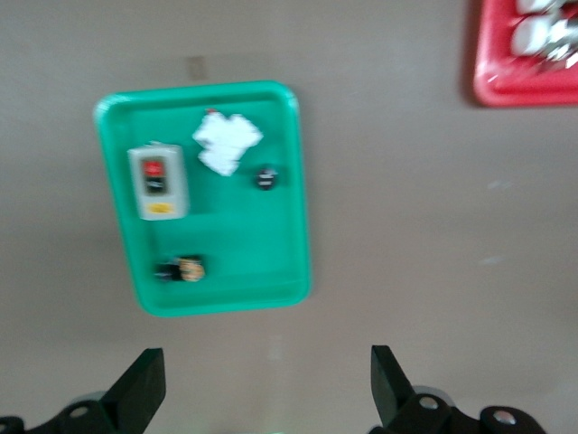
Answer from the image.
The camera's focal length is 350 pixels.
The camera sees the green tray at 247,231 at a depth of 53.8cm.
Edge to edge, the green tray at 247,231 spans 26.5cm.
